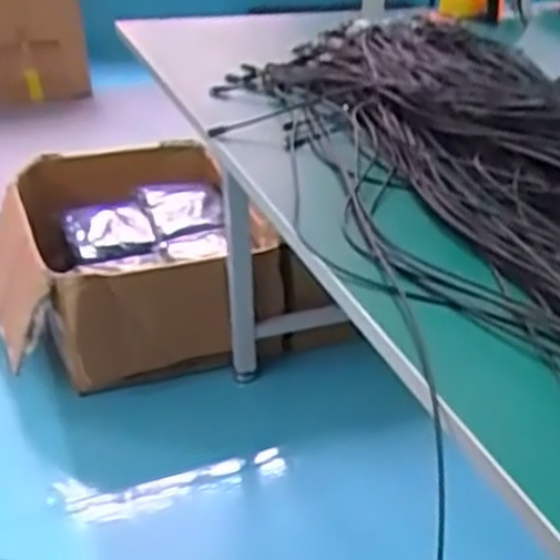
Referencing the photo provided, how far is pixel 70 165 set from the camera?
271.4cm

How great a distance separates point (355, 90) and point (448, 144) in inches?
8.07

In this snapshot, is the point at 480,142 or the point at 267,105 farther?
the point at 267,105

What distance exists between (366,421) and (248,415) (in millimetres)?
297

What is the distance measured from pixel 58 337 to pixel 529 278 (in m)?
1.400

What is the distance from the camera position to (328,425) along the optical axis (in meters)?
2.014

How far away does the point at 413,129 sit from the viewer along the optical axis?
3.223ft

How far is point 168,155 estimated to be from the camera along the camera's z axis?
264.8 centimetres

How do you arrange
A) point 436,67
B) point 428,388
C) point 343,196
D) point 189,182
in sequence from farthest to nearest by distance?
point 189,182, point 436,67, point 343,196, point 428,388

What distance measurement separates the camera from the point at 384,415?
1990 millimetres

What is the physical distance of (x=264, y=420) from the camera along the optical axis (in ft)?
6.696

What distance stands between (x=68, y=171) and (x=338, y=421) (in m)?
1.308

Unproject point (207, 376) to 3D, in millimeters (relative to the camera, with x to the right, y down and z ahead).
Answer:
(-175, 239, 2024)

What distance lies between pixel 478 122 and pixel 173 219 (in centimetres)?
151.6

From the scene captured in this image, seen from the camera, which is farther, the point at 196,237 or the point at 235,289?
the point at 196,237

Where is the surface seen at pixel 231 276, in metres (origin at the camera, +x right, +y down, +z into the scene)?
(-0.110, -0.005, 1.926)

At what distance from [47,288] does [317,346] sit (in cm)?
63.0

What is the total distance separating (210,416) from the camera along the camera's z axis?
2059 mm

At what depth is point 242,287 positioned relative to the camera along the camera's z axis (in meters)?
1.936

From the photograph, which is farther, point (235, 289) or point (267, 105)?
point (235, 289)

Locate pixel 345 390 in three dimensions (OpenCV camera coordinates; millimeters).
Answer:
(162, 275, 2002)

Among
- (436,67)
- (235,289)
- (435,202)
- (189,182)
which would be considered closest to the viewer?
(435,202)

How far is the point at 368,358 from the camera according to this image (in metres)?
1.989
